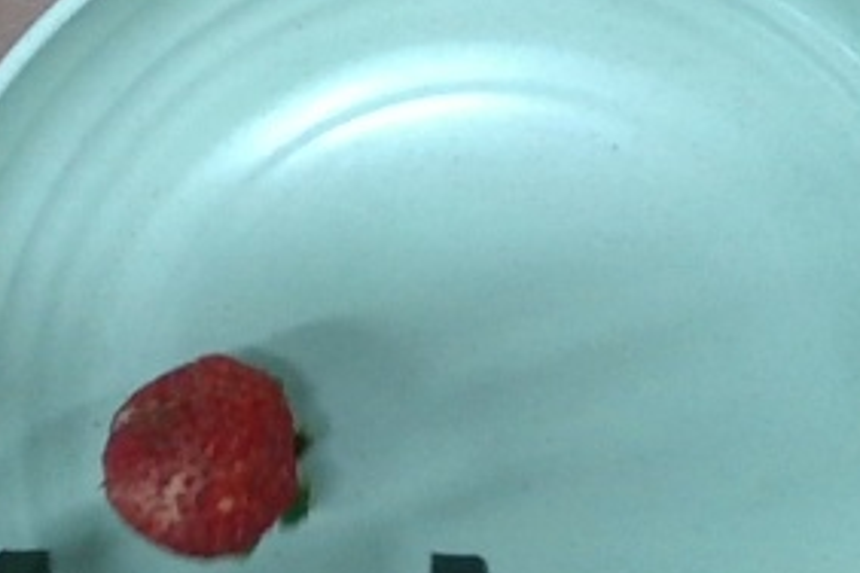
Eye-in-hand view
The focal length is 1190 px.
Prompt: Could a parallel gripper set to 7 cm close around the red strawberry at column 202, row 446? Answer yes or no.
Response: Yes

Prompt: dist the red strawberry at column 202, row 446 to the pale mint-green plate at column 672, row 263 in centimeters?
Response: ~8.5 cm

